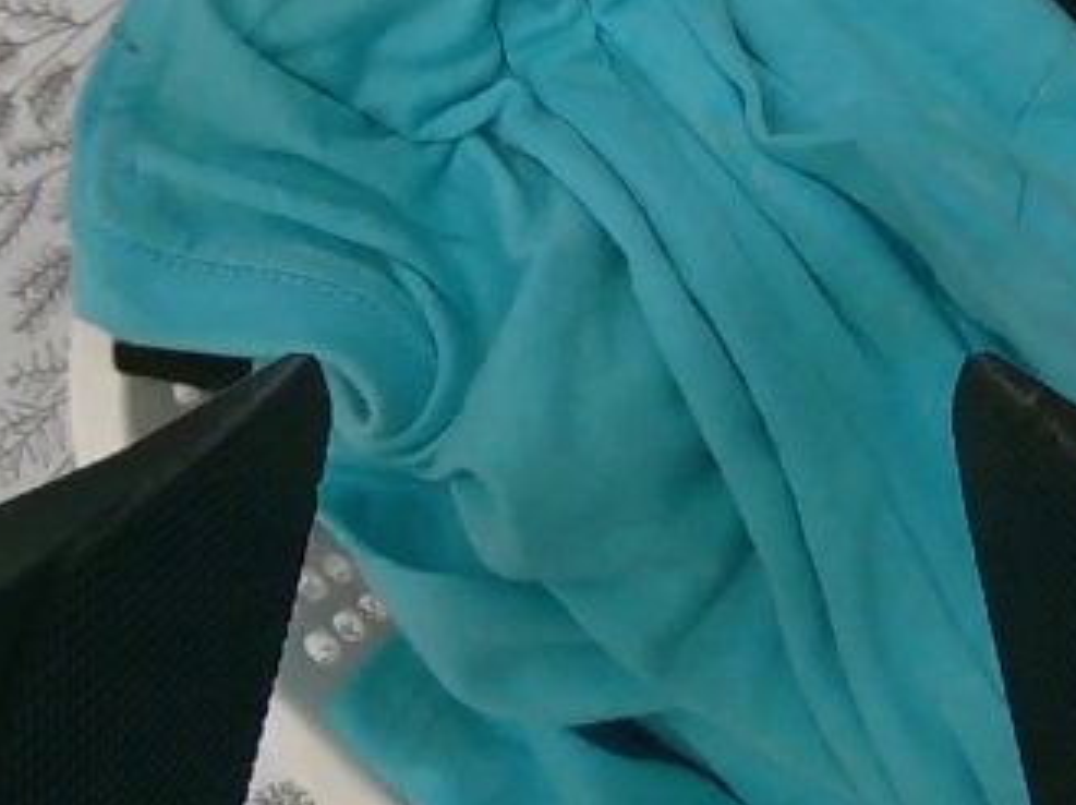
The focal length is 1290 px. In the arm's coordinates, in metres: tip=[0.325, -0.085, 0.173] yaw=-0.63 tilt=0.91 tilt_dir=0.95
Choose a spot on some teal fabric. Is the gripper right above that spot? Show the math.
Teal fabric: pixel (642, 158)
Where the gripper would land: (648, 357)
Error right in the image ≈ -0.001 m
Error up in the image ≈ 0.032 m
Image right, in the arm's axes = (cos(yaw), sin(yaw)) = (cos(-0.63), sin(-0.63)) = (0.808, -0.589)
Image up, in the arm's axes = (-sin(yaw), cos(yaw)) = (0.589, 0.808)
Move = error right × image right + error up × image up = -0.001 × (0.808, -0.589) + 0.032 × (0.589, 0.808) = (0.018, 0.026) m
Target = tip + move = (0.325, -0.085) + (0.018, 0.026) = (0.343, -0.059) m
Distance to move = √(0.018² + 0.026²) = 0.032 m
Lined up (within 0.02 m)? 0.032 ≥ 0.02, so no
